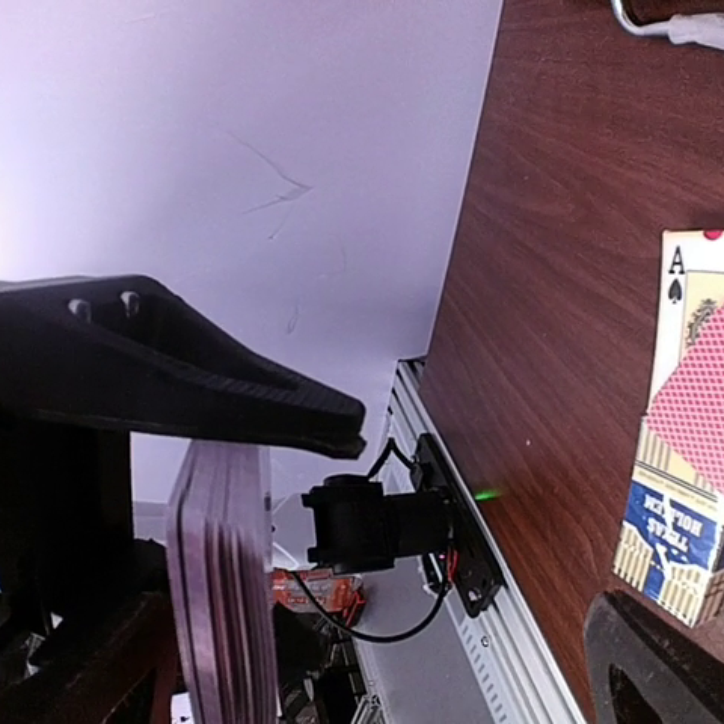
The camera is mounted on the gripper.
1. if the hand moves 4 centimetres straight ahead, does it still fall short of the box @ (x=684, y=534)
True or false?
True.
2. Looking at the image, how far left or right of the fingertips is the box @ (x=684, y=534)?
14 centimetres right.
